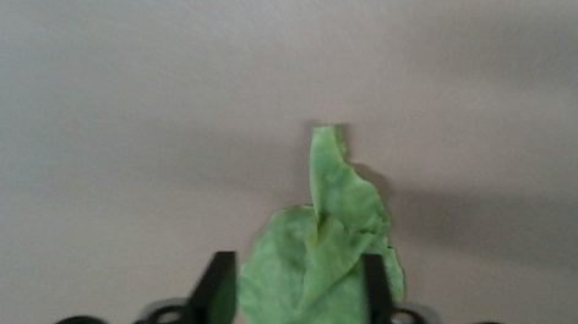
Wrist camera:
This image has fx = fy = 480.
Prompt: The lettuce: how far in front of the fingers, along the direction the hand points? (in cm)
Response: 8.9 cm

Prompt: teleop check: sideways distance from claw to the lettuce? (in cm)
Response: right 0.5 cm

